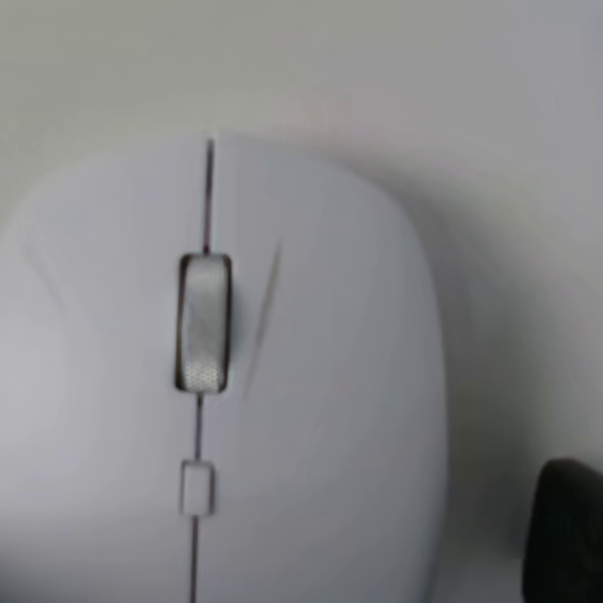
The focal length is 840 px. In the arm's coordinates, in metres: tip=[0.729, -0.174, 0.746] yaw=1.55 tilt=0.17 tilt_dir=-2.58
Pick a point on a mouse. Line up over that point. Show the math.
Mouse: at (260, 479)
Spot straight below the gripper: (196, 482)
Offset right in the image ≈ 0.009 m
Offset up in the image ≈ 0.010 m
Image right, in the arm's axes = (cos(yaw), sin(yaw)) = (cos(1.55), sin(1.55)) = (0.021, 1.000)
Image up, in the arm's axes = (-sin(yaw), cos(yaw)) = (-1.000, 0.021)
Move = offset right × image right + offset up × image up = 0.009 × (0.021, 1.000) + 0.010 × (-1.000, 0.021) = (-0.010, 0.009) m
Target = tip + move = (0.729, -0.174) + (-0.010, 0.009) = (0.719, -0.165) m
Length of the move = √((-0.010)² + 0.009²) = 0.013 m
Lined up to begin with (within 0.02 m)? 0.013 < 0.02, so yes
